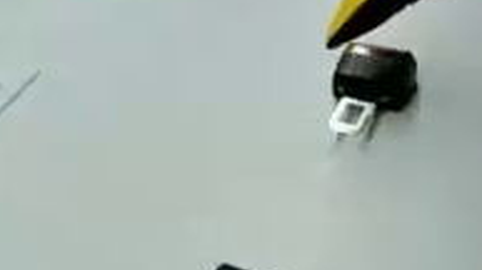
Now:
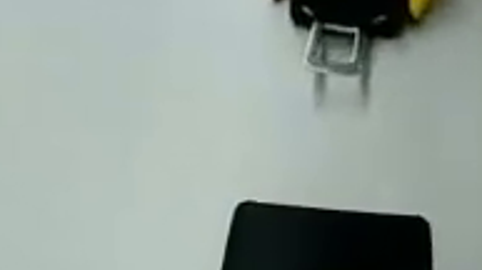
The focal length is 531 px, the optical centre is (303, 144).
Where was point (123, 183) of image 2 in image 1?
[166, 238]
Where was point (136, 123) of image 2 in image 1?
[183, 200]
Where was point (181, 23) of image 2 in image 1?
[231, 129]
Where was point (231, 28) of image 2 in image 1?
[264, 137]
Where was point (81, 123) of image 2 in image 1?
[149, 194]
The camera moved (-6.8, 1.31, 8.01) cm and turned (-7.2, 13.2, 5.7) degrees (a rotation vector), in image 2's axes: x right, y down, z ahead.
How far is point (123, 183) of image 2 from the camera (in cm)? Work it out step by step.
In image 1: (166, 238)
Lens distortion: too large to triangulate
Estimated depth ≈ 17.2 cm
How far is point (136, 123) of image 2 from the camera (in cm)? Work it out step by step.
In image 1: (183, 200)
Lens distortion: too large to triangulate
Estimated depth ≈ 19.1 cm
